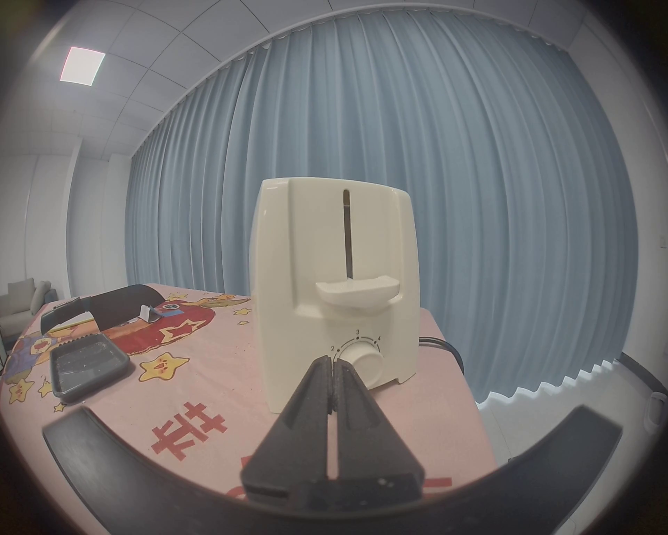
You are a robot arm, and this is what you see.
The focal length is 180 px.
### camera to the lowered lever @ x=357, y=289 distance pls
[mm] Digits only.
96

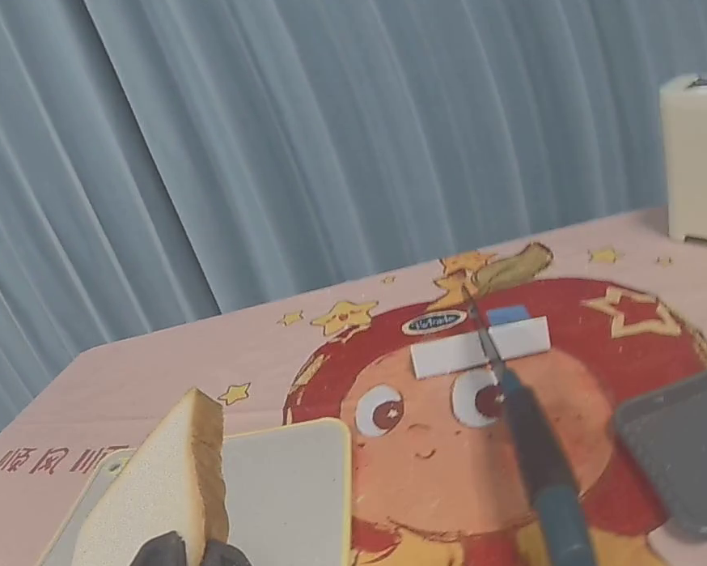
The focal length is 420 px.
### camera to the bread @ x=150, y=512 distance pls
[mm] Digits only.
88

